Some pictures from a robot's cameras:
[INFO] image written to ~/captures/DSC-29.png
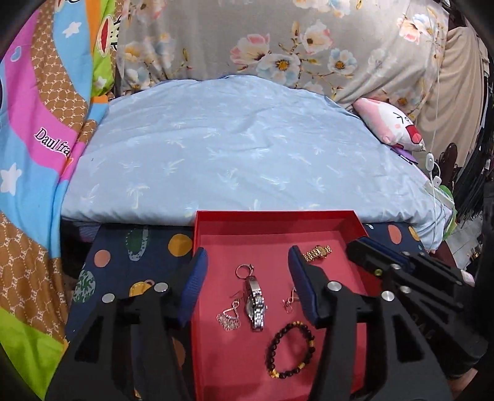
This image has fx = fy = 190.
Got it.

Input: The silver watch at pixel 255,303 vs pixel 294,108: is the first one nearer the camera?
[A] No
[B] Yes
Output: [B] Yes
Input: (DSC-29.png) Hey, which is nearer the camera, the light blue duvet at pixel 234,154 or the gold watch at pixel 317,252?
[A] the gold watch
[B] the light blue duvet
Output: [A] the gold watch
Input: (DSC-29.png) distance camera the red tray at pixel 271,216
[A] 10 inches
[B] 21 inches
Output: [A] 10 inches
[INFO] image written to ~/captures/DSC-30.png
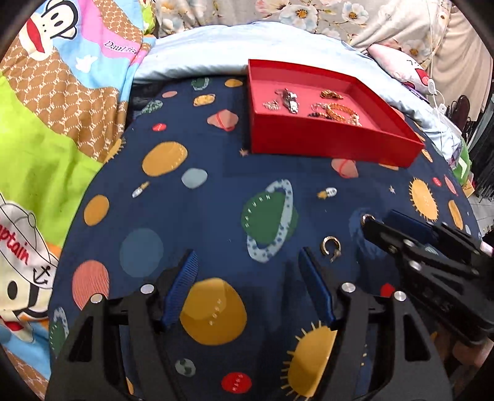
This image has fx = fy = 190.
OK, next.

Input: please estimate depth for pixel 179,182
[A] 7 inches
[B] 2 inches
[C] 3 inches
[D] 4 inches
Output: [A] 7 inches
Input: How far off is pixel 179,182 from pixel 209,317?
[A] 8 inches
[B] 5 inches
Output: [B] 5 inches
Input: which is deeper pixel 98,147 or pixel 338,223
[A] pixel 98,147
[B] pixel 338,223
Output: [A] pixel 98,147
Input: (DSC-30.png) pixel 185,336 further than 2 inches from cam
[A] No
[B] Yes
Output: [B] Yes
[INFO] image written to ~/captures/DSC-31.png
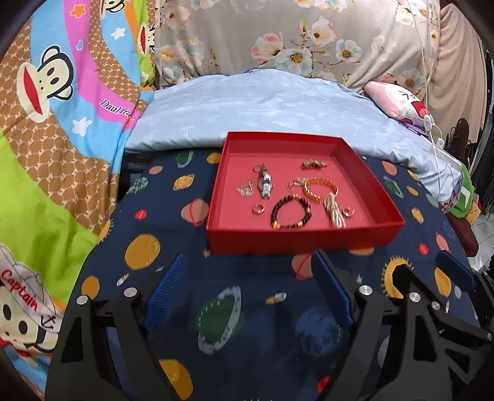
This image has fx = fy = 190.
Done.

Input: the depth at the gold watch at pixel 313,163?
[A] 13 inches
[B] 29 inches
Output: [A] 13 inches
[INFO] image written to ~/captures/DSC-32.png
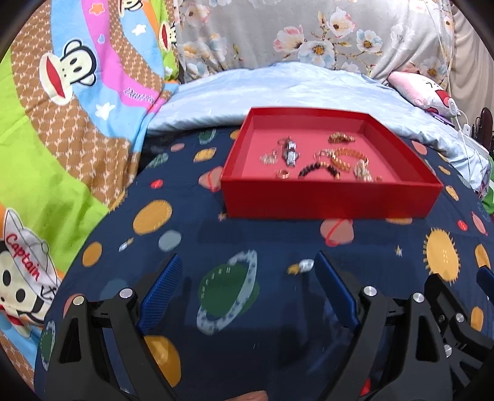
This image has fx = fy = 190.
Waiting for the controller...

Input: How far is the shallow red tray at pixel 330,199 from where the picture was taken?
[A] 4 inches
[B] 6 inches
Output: [B] 6 inches
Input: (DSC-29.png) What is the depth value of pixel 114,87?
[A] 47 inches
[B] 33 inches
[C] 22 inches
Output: [C] 22 inches
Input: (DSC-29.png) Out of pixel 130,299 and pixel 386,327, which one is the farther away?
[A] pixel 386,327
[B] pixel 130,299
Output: [B] pixel 130,299
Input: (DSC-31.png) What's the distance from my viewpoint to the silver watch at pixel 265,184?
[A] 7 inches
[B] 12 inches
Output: [B] 12 inches
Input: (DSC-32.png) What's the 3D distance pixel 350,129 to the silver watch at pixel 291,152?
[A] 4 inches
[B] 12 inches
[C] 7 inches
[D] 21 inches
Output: [C] 7 inches
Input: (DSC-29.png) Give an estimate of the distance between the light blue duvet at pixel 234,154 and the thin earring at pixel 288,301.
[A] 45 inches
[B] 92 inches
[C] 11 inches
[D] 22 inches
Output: [C] 11 inches
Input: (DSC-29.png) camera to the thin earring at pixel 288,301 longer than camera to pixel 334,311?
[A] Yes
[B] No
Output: [A] Yes
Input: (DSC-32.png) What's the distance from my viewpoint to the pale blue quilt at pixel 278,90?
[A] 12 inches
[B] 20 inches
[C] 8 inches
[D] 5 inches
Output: [B] 20 inches
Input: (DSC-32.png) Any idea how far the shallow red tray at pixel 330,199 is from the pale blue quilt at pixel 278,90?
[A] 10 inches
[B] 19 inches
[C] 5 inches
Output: [B] 19 inches
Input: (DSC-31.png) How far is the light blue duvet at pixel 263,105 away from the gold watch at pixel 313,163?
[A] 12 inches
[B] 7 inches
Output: [A] 12 inches
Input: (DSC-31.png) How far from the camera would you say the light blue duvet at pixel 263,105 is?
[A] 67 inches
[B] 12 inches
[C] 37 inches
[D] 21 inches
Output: [D] 21 inches
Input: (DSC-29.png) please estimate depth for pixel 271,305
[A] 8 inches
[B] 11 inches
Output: [A] 8 inches
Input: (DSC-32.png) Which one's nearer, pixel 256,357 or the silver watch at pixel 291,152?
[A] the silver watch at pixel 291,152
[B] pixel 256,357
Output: [B] pixel 256,357
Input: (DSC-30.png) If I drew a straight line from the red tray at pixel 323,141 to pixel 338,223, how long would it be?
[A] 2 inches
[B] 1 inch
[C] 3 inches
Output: [C] 3 inches
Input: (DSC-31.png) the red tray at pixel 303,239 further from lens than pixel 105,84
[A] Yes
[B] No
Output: [B] No
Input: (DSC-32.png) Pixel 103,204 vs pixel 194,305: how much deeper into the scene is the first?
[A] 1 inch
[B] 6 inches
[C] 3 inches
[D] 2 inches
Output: [B] 6 inches
